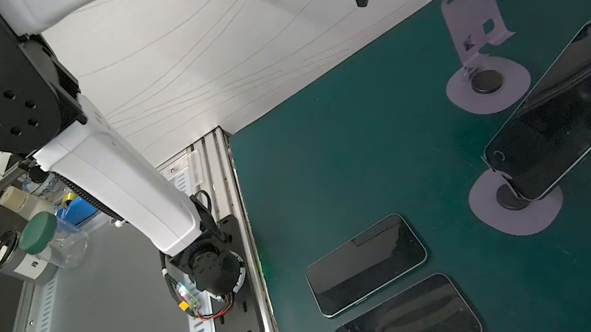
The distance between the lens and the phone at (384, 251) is 44 cm.
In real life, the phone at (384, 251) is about 15 cm long.
